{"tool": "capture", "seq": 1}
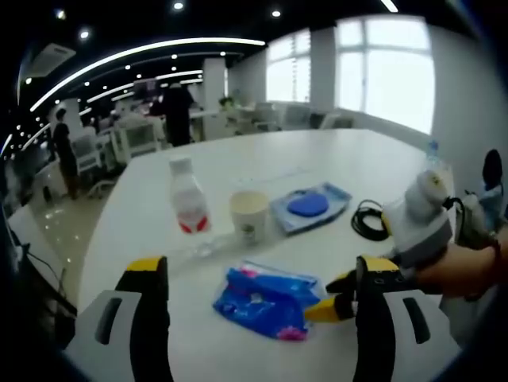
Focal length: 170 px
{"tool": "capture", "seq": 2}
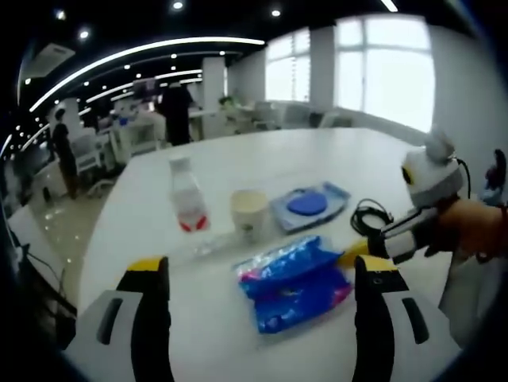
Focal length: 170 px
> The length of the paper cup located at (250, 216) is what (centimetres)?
8.8
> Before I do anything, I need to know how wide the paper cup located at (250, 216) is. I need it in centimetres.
5.6
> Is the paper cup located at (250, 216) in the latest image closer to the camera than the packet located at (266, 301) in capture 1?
No.
